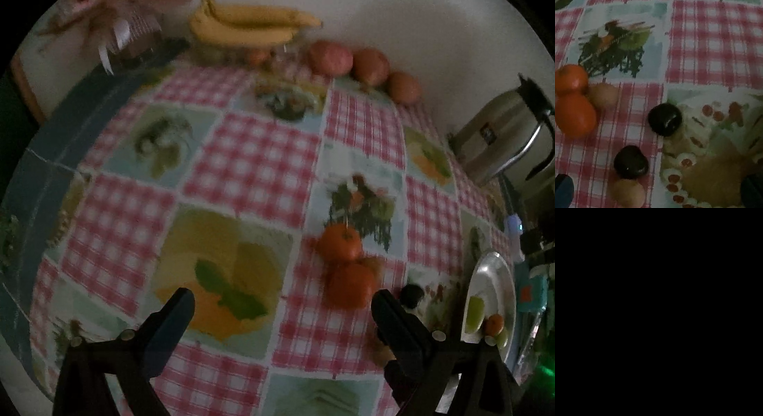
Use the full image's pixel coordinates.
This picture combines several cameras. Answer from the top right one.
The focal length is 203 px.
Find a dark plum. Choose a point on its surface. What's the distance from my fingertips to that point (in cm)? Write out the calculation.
Where the fingertips would meet: at (657, 174), depth ≈ 12.9 cm
Dark plum: at (631, 161), depth ≈ 15.1 cm
Forward = object depth - fingertip depth = 15.1 - 12.9 = 2.2 cm
Right of the fingertips ≈ -2.0 cm
Down from the fingertips ≈ -0.4 cm
Straight-line distance = √(forward² + right² + down²) = √(2.2² + (-2.0)² + (-0.4)²) = 3.0 cm
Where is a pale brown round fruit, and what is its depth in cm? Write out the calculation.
Location: (604, 95)
Edges: (587, 94), (618, 100)
Size in the image = √((618 - 587)² + (100 - 94)²) = 32 px
Physical size ≈ 2.9 cm
Depth = focal length · physical size / size in the image = 203 · 2.9 / 32 = 18.4 cm
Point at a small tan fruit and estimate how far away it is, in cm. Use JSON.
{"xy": [628, 194], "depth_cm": 14.2}
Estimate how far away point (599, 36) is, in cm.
22.2
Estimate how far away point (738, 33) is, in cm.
19.8
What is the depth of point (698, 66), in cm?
19.1
